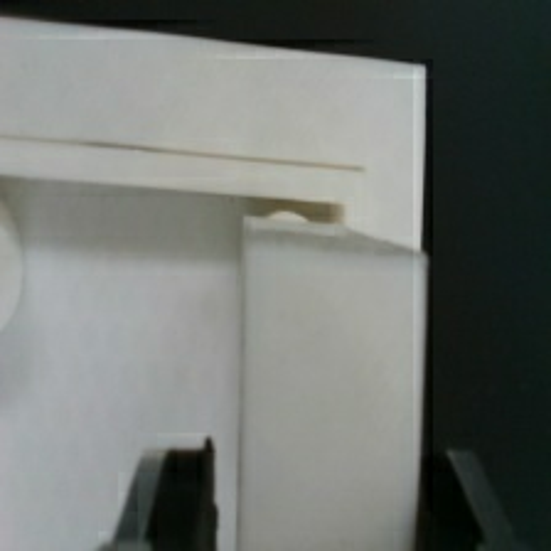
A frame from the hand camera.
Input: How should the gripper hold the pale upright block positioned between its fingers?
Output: Grip it by its two sides
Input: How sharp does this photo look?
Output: Soft and slightly blurry
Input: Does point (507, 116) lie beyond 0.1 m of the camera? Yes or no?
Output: Yes
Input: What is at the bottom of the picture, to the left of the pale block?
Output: It is a dark gripper finger.
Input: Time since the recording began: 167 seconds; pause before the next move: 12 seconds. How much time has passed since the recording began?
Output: 167 seconds have passed since the recording began.
